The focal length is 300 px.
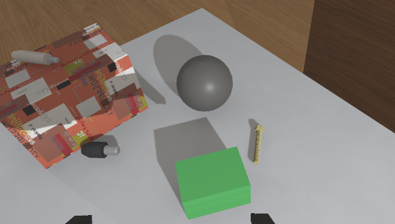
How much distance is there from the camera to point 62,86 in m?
0.251

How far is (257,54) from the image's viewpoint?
1.183 ft

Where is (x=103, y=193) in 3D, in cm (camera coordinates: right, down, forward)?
(-8.1, 7.1, 26.6)

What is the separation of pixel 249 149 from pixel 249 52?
0.469 feet

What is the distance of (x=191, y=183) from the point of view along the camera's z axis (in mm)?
226

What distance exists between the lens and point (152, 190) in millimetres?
262

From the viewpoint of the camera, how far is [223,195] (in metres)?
0.222

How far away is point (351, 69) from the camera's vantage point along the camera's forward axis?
2.072 ft

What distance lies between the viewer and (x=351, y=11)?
1.829ft

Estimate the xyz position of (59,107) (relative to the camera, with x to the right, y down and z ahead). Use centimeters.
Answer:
(-11.8, -0.4, 26.0)

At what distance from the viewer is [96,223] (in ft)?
0.818

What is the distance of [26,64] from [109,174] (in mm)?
130

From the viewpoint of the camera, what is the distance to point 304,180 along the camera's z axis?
248 mm

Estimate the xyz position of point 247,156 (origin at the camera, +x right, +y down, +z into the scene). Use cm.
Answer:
(4.6, 4.0, 27.0)
